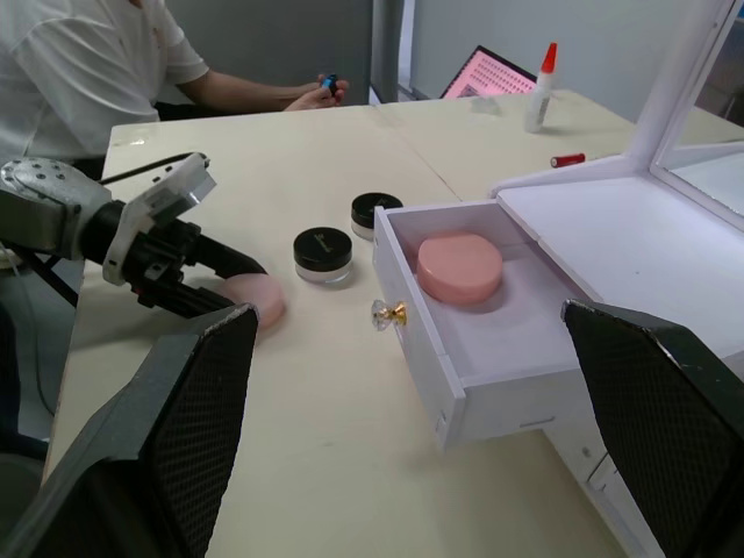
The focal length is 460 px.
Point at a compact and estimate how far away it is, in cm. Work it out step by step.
Pixel: (321, 249)
Edge pixels: (294, 255), (351, 255)
Size in the image = 351 − 294 = 57 px
Physical size ≈ 5.2 cm
Distance = focal length × physical size / size in the image = 460 × 5.2 / 57 = 42.0 cm
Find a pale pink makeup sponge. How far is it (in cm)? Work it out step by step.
Pixel: (460, 266)
Edge pixels: (417, 269), (501, 269)
Size in the image = 501 − 417 = 84 px
Physical size ≈ 5.4 cm
Distance = focal length × physical size / size in the image = 460 × 5.4 / 84 = 29.6 cm
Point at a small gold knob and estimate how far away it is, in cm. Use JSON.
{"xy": [384, 314], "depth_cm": 25.7}
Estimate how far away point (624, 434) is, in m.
0.08
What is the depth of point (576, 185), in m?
0.32
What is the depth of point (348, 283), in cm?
42.5
